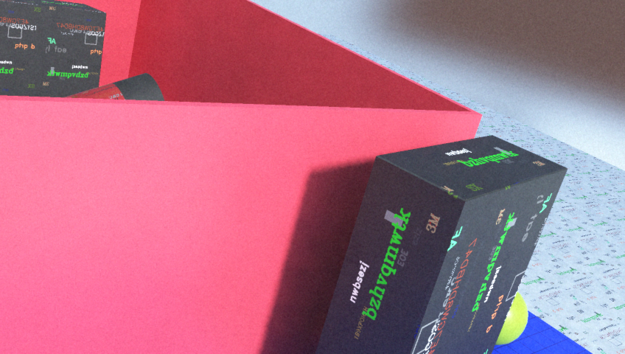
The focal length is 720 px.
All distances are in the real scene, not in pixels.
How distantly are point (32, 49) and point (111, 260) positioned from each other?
1.485 feet

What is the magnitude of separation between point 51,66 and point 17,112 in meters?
0.490

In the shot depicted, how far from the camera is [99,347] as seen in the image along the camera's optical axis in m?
0.439

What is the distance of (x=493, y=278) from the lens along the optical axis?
19.39 inches

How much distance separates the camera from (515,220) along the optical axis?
1.559ft

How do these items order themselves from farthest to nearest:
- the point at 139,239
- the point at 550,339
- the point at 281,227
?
the point at 550,339
the point at 281,227
the point at 139,239

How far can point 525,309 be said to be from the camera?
670mm

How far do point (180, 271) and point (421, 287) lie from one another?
0.150 m

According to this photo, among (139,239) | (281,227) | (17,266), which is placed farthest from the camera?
(281,227)

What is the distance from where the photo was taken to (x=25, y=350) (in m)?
0.408

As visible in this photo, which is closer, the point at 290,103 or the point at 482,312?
the point at 482,312

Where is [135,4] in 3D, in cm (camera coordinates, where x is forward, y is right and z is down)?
(99.5, -24.4, -23.9)

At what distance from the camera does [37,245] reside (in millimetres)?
383

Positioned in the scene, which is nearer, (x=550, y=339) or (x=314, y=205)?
(x=314, y=205)

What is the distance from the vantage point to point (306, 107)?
0.461m

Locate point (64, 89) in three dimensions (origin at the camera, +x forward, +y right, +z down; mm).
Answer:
(820, -282, -99)

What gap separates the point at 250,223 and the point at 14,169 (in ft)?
0.526

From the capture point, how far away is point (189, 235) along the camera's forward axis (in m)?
0.444

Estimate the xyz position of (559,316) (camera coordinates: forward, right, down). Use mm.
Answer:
(2614, 897, 507)

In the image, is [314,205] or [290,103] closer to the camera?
[314,205]

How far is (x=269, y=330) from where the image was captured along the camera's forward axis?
0.530 meters

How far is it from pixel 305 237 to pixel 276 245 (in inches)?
0.99

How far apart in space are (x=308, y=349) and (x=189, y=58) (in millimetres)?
465
